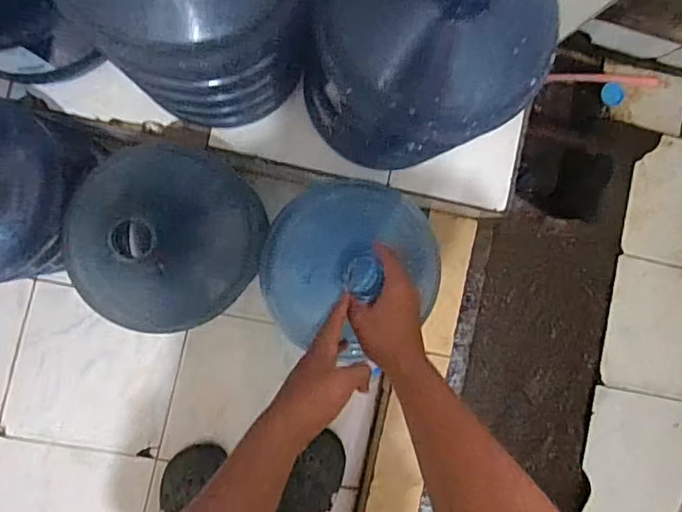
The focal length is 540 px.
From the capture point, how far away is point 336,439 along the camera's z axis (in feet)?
3.688

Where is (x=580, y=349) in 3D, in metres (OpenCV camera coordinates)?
(0.531, 0.202, 1.182)

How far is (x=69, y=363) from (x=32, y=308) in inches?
4.90

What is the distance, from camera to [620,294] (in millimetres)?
1205

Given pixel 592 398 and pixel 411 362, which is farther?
pixel 592 398

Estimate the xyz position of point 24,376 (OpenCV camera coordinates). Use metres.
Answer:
(-0.587, 0.219, 1.073)

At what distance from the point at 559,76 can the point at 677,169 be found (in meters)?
0.354

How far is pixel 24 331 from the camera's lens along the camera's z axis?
42.19 inches

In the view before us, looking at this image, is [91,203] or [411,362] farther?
[91,203]

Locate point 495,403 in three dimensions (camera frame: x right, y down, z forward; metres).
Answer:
(0.333, 0.309, 1.169)

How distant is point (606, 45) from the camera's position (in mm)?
1167

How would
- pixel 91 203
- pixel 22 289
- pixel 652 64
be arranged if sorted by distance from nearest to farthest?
pixel 91 203
pixel 22 289
pixel 652 64

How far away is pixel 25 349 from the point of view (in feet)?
3.520

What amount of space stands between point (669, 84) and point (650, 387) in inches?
27.89

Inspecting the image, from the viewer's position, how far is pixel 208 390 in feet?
3.606

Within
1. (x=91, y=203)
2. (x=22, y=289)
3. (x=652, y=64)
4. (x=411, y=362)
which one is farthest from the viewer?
(x=652, y=64)

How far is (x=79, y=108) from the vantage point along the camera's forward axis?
2.723ft

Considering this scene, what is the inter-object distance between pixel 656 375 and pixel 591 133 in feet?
1.897

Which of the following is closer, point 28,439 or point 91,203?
point 91,203

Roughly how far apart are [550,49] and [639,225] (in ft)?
2.722

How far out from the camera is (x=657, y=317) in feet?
3.977

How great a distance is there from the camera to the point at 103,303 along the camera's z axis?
0.759 metres

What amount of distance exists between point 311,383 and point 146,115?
0.533m
